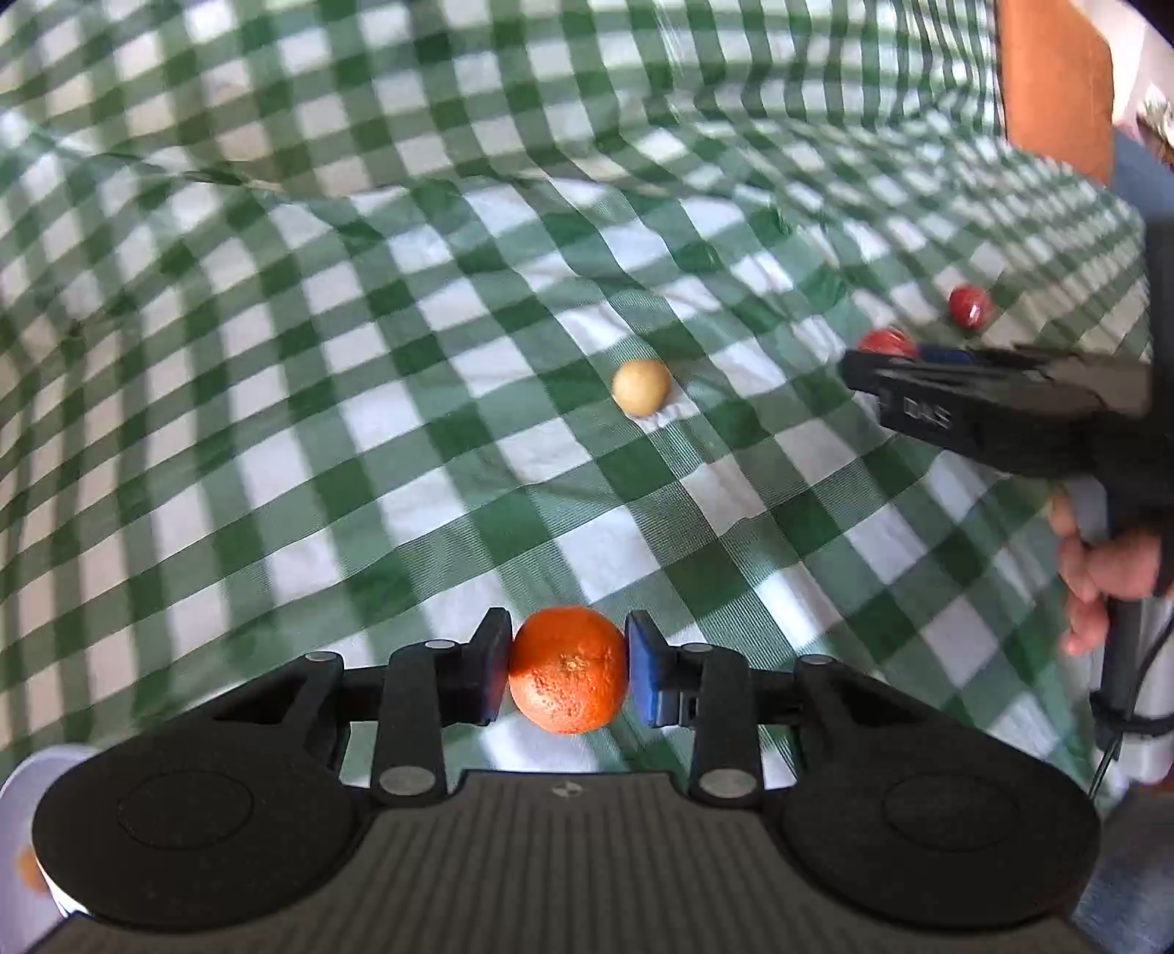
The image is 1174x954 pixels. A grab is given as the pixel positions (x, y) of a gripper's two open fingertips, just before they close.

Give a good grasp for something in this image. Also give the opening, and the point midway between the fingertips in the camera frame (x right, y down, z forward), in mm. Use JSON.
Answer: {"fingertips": [[590, 388], [691, 404]], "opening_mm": 47, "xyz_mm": [32, -43, 247]}

